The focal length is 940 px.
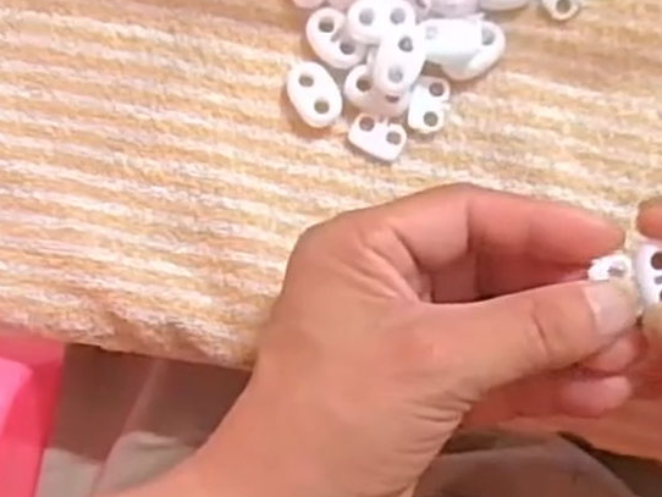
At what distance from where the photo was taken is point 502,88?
0.330 meters

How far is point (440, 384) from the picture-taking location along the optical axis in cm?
23.8

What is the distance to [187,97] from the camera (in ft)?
1.065

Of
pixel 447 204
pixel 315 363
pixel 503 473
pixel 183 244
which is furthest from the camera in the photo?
pixel 503 473

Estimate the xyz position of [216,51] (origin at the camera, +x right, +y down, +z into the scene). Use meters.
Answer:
(-0.040, -0.067, 0.328)

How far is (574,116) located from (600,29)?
0.030 meters

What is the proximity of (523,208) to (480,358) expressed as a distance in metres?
0.051

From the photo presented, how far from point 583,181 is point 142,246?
0.149 meters

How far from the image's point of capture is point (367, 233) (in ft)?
0.884

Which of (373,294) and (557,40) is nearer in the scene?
(373,294)

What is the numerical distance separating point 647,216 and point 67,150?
0.610 feet

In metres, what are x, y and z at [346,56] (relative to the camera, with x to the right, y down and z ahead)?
(0.004, -0.063, 0.324)

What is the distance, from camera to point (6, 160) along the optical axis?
12.51 inches

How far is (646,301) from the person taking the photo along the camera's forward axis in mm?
269

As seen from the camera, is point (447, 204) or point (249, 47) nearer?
point (447, 204)

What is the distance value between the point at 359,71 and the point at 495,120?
49 millimetres

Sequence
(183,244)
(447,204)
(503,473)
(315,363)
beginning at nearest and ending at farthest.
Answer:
(315,363) < (447,204) < (183,244) < (503,473)

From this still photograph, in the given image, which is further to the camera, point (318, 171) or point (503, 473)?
point (503, 473)

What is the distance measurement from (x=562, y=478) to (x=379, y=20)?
18.2cm

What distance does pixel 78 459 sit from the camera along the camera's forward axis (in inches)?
14.58

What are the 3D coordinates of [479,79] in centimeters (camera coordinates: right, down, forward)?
(4.9, -5.6, 33.1)

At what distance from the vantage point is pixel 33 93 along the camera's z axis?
12.70 inches

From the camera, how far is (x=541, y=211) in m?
0.272
